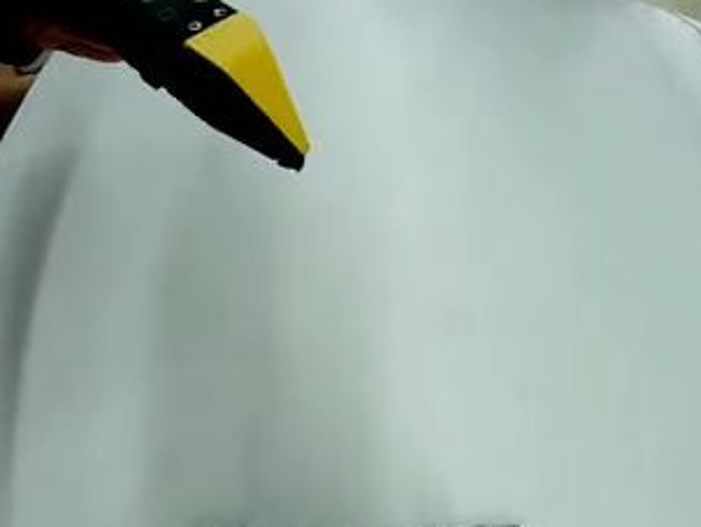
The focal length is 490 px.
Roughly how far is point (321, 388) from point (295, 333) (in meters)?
0.03

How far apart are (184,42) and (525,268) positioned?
18.0 cm

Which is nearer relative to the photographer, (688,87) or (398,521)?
(398,521)

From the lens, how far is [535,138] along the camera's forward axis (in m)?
0.28

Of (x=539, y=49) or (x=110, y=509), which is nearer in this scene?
(x=110, y=509)

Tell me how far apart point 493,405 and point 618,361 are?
7.0 cm

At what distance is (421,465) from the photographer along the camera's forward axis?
0.18 m

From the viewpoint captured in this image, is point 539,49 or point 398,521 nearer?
point 398,521

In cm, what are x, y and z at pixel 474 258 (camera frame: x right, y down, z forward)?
(5.9, -0.4, 23.2)

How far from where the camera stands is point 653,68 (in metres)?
0.35

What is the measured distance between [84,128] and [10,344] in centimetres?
15.2

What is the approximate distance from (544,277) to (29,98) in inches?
15.17

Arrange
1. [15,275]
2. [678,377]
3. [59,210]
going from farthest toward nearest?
[59,210], [15,275], [678,377]

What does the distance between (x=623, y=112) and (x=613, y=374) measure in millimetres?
206

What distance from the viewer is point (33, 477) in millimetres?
175

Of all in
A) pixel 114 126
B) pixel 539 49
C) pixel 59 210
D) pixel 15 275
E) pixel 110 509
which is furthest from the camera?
pixel 539 49

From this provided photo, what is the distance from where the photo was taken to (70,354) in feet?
0.67

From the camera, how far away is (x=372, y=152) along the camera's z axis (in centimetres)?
26.6

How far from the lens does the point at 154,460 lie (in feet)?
0.59

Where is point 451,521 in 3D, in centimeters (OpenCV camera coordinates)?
(4.0, 9.8, 16.9)

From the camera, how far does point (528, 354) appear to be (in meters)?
0.21

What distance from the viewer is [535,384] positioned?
0.654 ft

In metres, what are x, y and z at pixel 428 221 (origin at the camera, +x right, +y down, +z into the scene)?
(0.038, -0.021, 0.242)
